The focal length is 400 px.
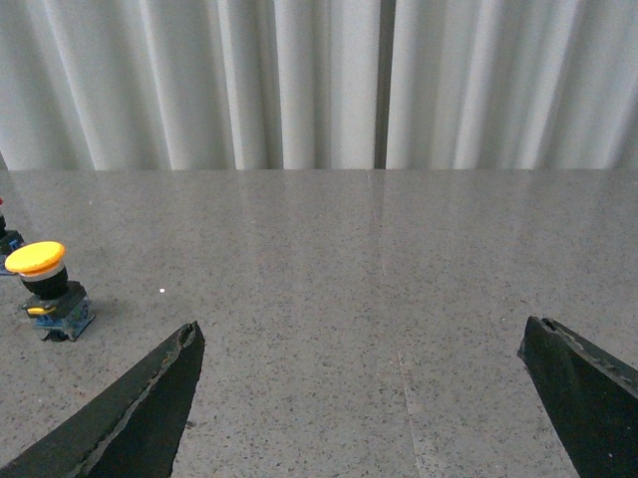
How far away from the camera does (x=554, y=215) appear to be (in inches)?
20.19

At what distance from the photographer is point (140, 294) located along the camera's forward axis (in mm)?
375

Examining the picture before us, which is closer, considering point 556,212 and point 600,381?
point 600,381

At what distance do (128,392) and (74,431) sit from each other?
0.010 m

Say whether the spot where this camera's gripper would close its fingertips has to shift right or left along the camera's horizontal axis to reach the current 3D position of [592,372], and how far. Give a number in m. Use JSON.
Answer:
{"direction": "right", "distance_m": 0.046}

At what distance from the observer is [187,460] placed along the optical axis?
23.4 centimetres

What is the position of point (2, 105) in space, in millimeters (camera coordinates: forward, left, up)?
(661, 532, 233)

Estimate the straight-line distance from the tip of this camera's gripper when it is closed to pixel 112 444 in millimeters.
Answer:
56

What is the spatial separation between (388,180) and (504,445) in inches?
17.62

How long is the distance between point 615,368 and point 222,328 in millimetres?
295

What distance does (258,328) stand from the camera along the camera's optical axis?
1.091 feet

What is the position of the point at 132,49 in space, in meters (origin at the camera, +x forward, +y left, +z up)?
(0.643, 0.306, 0.318)

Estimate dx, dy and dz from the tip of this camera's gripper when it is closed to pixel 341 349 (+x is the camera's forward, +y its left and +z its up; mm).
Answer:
(211, -10, -60)

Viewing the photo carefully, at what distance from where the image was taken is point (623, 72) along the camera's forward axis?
1.962 ft

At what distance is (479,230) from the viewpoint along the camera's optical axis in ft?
1.572

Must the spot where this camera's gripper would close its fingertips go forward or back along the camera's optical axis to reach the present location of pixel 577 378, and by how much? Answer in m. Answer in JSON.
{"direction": "back", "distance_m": 0.019}

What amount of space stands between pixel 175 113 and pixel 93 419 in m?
0.678

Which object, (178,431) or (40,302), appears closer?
(178,431)

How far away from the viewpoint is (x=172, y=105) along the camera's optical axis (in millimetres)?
656

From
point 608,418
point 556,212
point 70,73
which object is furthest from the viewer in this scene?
point 70,73

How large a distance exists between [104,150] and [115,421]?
0.747 meters

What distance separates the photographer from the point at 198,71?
655 millimetres

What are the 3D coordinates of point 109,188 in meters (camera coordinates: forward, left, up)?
(0.615, 0.327, 0.086)

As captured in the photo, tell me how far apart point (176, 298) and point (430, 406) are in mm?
239

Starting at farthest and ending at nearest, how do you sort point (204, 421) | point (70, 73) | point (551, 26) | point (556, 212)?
point (70, 73), point (551, 26), point (556, 212), point (204, 421)

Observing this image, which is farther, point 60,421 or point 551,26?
point 551,26

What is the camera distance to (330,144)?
27.53 inches
